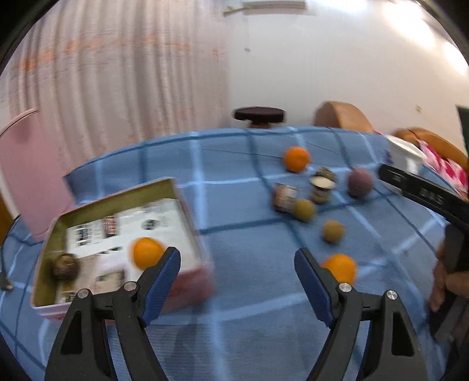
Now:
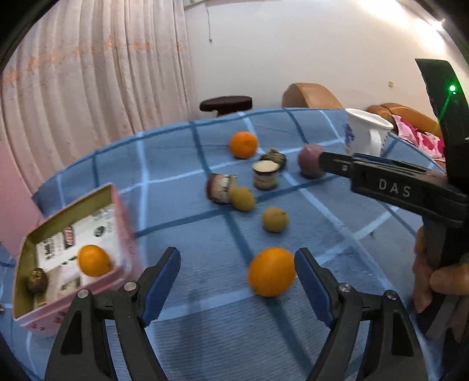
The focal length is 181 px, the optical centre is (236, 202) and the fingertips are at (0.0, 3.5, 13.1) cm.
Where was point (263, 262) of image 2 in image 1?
[331, 267]
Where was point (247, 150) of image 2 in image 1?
[299, 165]
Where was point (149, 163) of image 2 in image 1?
[203, 163]
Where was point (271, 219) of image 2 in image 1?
[331, 231]
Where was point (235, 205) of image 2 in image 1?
[297, 215]
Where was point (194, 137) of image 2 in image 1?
[248, 145]
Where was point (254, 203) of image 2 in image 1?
[313, 215]
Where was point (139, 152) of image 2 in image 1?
[192, 151]
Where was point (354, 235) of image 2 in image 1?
[392, 250]
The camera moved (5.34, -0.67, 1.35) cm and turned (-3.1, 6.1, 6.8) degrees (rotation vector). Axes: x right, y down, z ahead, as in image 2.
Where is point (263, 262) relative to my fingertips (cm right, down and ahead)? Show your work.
Same point in image 1: (331, 267)
Lens distortion: too large to triangulate
Depth ≈ 12.4 cm
Right of the camera ≈ 2.0 cm
Down from the camera ≈ 4.3 cm
From the fingertips = (right, down, depth) - fingertips = (2.0, 4.3, 12.4) - (0.0, 3.5, 13.1) = (2.0, 0.8, -0.7) cm
Would the fingertips close on that exact spot? maybe
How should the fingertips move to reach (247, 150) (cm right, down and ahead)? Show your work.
Same point in image 1: (299, 165)
Lens distortion: too large to triangulate
Depth ≈ 29.5 cm
Right of the camera ≈ 1.9 cm
Down from the camera ≈ -8.6 cm
From the fingertips = (right, down, depth) - fingertips = (1.9, -8.6, 29.5) - (0.0, 3.5, 13.1) = (1.9, -12.1, 16.4) cm
Would the fingertips close on that exact spot? no
